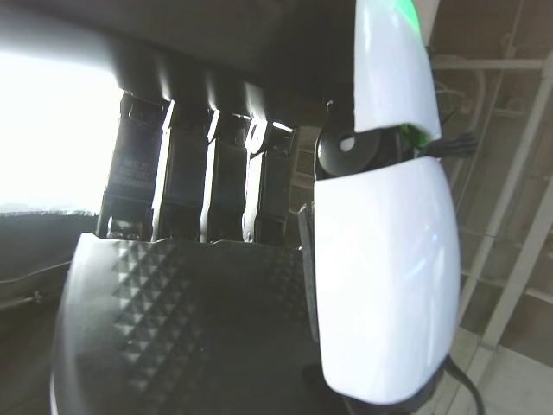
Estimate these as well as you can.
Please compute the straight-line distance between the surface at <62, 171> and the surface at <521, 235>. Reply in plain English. Looks like 2.33m.
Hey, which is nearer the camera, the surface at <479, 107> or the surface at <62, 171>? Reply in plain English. Pretty sure it's the surface at <62, 171>.
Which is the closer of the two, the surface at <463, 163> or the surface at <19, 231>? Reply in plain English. Looks like the surface at <19, 231>.
